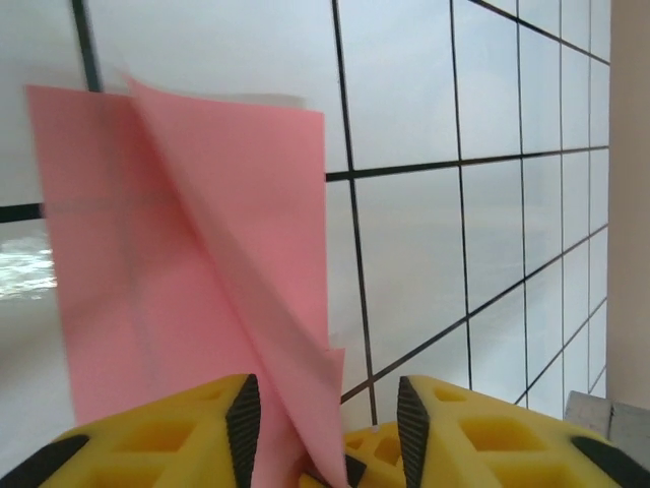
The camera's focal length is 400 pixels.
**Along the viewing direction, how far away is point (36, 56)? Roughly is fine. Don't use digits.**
Ten centimetres

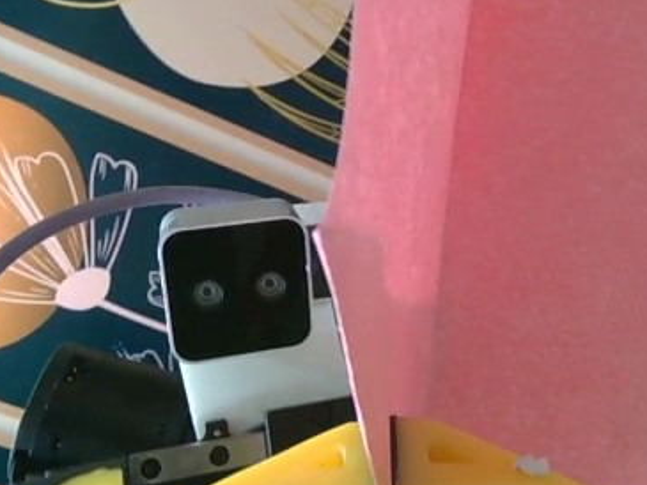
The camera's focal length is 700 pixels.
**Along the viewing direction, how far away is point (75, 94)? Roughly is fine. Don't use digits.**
Sixty-nine centimetres

